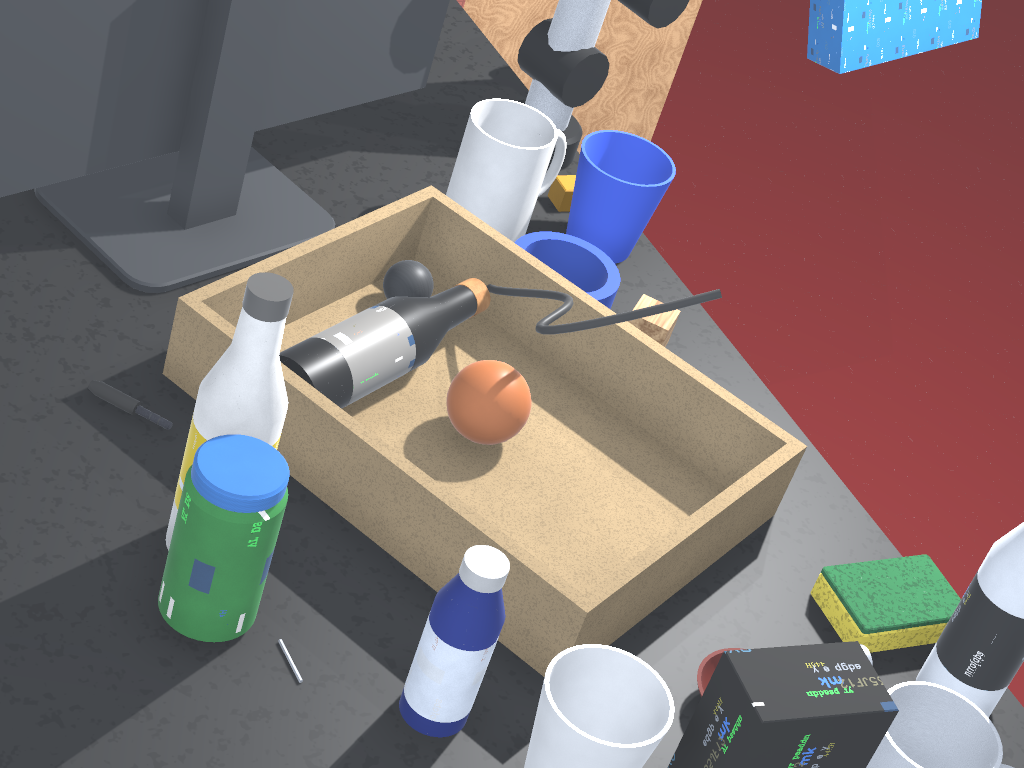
[request] Jaw opening for the mug @ 503,168? Tell me briefly.
[reply] 0.09 m
[request] The bottle @ 456,645 — depth? Tell me briefly.
[reply] 1.26 m, roughly.
[request] How wide is the bottle @ 456,645, so I know how far to open the claw? Tell me briefly.
[reply] Something like 0.05 m.
